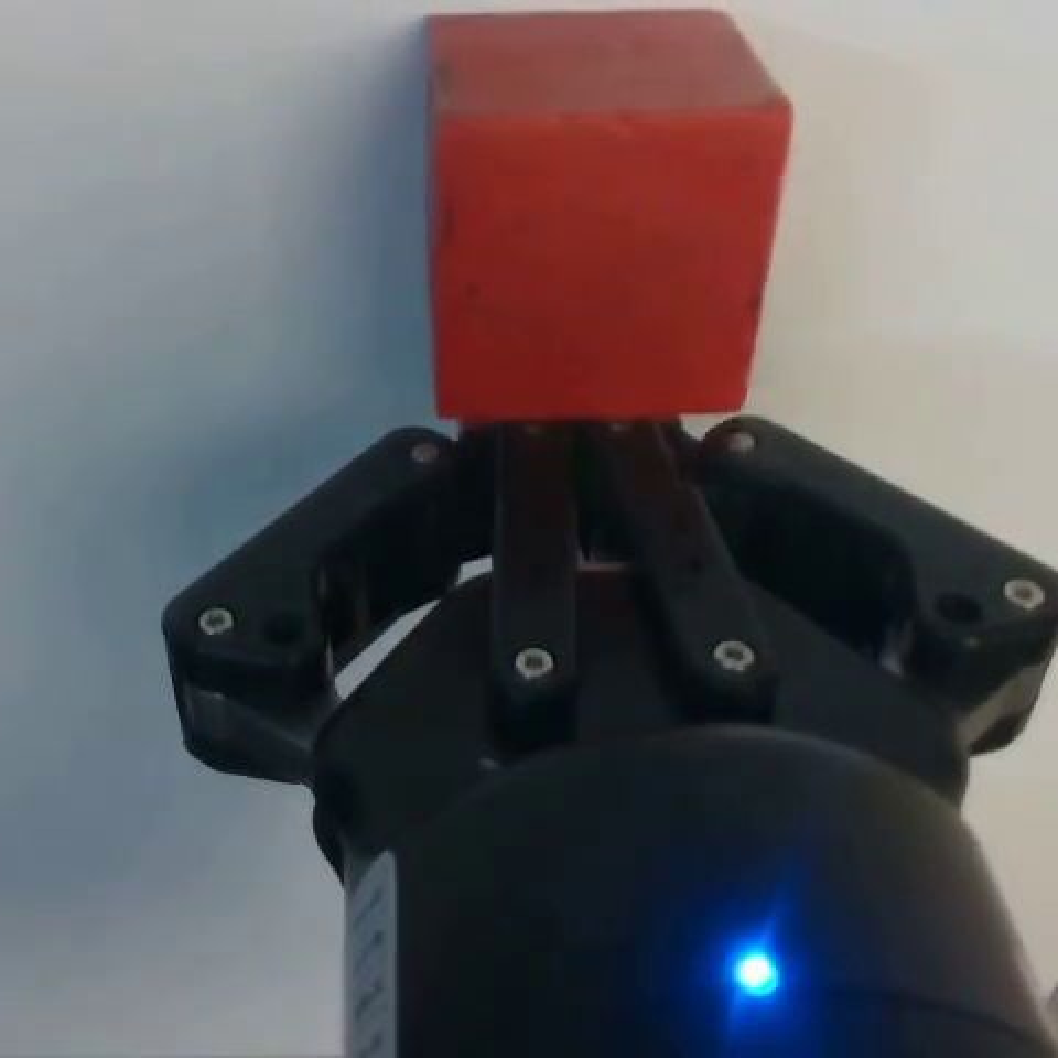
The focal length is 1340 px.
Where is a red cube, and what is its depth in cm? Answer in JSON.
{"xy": [611, 148], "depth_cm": 17.5}
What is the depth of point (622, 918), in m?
0.107
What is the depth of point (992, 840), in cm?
35.9
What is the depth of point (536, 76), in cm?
19.1
